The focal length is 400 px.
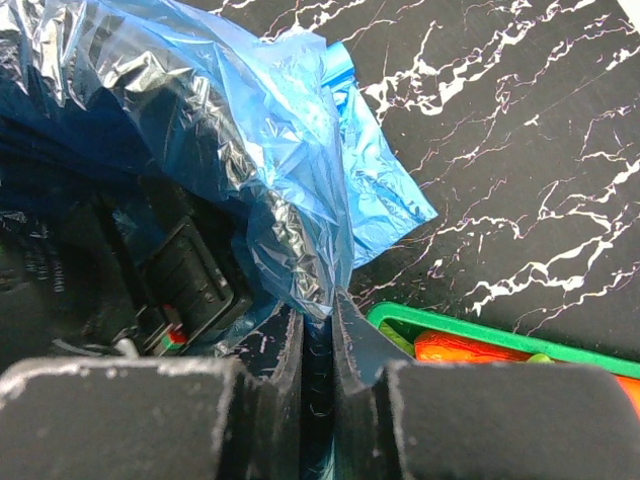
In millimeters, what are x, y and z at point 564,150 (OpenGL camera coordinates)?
(236, 86, -377)

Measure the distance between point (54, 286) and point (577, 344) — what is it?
16.73 inches

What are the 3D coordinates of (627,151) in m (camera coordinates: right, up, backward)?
(0.296, 0.085, -0.376)

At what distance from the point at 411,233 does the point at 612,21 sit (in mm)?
280

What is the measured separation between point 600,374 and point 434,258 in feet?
1.169

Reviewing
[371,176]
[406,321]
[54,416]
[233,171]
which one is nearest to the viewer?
[54,416]

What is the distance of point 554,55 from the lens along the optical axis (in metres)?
0.378

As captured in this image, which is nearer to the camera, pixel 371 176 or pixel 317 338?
pixel 317 338

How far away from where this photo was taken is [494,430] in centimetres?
3.1

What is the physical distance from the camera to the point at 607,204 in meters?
0.376

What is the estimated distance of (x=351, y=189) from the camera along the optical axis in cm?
37.0

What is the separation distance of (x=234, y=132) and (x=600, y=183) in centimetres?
39.8

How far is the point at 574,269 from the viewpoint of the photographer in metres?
0.376

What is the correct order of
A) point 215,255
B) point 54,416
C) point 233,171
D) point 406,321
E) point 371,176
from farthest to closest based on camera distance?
point 371,176 > point 406,321 > point 215,255 > point 233,171 > point 54,416

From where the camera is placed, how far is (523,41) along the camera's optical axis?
37.8cm

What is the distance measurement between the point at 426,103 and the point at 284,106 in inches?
12.03

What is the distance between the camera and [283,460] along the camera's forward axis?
68 mm

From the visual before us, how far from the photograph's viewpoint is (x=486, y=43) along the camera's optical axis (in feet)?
1.244

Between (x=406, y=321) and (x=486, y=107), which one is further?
(x=486, y=107)

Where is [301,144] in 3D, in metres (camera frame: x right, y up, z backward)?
(-0.005, 0.027, -0.111)

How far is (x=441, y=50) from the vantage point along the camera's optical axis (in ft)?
1.248

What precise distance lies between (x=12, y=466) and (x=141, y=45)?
0.110m

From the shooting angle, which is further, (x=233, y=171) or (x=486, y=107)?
(x=486, y=107)
